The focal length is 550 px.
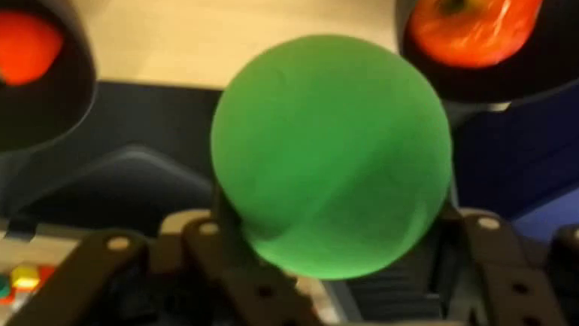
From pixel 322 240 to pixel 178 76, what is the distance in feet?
0.955

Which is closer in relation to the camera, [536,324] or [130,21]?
[536,324]

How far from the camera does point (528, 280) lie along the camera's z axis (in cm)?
10.2

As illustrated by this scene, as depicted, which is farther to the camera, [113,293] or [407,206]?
[407,206]

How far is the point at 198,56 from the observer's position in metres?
0.387

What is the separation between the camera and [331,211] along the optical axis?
0.132 m

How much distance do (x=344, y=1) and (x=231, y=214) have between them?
266 mm

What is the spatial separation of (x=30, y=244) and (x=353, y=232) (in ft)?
2.490

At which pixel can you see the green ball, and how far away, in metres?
(331, 144), 0.131 metres

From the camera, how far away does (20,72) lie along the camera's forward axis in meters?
0.335

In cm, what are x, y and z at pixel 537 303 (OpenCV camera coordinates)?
(4.0, 2.3, 9.6)

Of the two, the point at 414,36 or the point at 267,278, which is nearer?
the point at 267,278

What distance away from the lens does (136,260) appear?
0.363 ft

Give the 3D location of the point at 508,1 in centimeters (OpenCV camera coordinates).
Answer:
(12.8, -9.5, 34.9)

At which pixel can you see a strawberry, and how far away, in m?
[24,47], 0.326 m

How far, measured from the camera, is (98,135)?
0.978m

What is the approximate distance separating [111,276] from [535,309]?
0.245ft

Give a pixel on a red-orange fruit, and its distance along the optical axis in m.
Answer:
[478, 5], 0.353 m

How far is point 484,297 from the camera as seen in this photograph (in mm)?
98

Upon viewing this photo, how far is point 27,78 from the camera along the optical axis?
1.135ft
